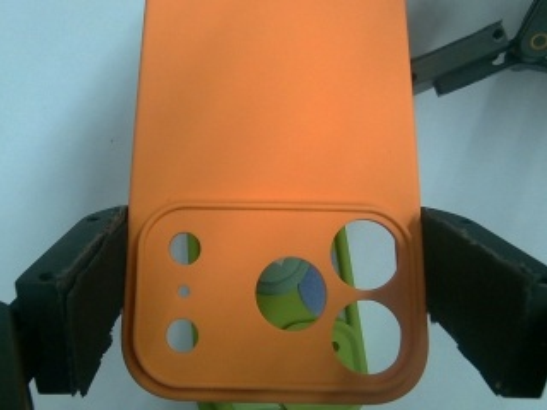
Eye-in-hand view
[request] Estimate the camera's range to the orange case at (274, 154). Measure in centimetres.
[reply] 8.7
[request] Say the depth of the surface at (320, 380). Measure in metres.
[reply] 0.083
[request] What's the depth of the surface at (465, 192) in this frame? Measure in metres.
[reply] 0.209
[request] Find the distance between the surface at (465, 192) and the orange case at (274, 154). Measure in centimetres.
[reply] 16.0
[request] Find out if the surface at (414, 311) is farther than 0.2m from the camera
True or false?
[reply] false
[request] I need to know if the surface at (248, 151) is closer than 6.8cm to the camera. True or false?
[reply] false
